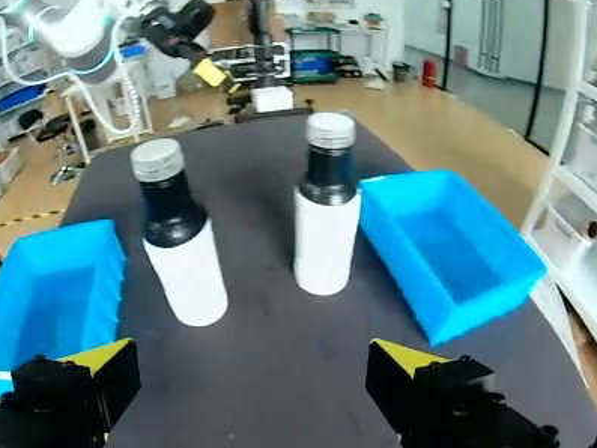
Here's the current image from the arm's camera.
Question: which one is more distant pixel (197, 14) or pixel (303, 212)
Answer in JSON.
Answer: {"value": "pixel (197, 14)"}

Question: How far away does pixel (232, 442) sit from the point where this was shot (mm)? No need to be exact. Answer in JSON.
Answer: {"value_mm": 227}

Question: How much extra distance from the camera does pixel (451, 62) have compared with pixel (142, 265) (mm)? No need to be exact. Answer in JSON.
Answer: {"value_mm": 3230}

Question: Check: pixel (161, 21) nearer than 200 mm to camera? Answer in JSON.
Answer: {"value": false}

Question: Depth to pixel (496, 26), please. Use mm. No need to be exact. Answer in JSON.
Answer: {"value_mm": 2680}

Question: Distance of pixel (451, 62) relative to pixel (303, 212) (mm)? No need to be exact. Answer in JSON.
Answer: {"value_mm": 4532}

